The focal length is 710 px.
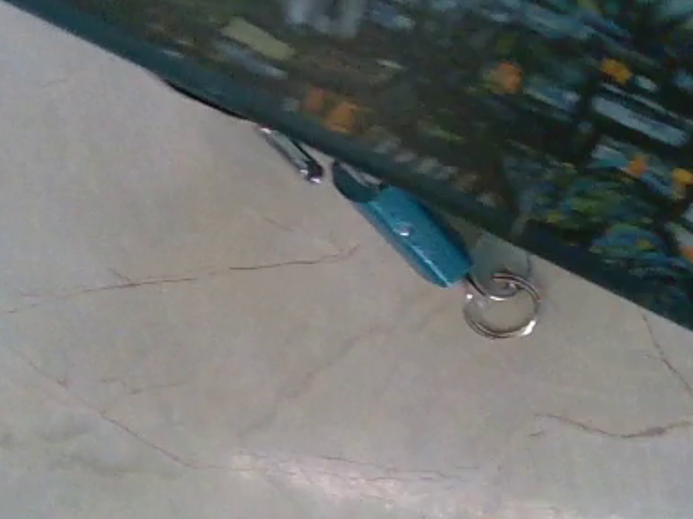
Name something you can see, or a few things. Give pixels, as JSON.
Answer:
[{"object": "ring", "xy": [500, 306]}]

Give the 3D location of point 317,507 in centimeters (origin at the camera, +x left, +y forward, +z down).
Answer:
(0.7, 17.4, 6.2)

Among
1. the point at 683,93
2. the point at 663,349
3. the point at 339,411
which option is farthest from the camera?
the point at 339,411

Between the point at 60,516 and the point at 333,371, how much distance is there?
0.103 metres

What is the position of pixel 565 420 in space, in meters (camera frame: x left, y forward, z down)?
(-0.046, 0.150, 0.034)

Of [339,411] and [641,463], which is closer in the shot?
[641,463]

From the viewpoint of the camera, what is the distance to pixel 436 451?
0.161 metres

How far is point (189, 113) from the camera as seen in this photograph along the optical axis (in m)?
0.166

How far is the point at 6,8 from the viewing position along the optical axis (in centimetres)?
17.7

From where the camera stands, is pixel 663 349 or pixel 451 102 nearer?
pixel 451 102

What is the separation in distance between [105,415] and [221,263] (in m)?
0.059

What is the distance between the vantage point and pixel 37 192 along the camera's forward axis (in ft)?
0.605

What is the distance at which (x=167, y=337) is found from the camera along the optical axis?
179 mm

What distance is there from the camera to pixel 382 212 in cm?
12.3

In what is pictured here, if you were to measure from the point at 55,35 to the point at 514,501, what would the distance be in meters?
0.155

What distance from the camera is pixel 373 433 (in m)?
0.165

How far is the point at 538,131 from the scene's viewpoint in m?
0.071
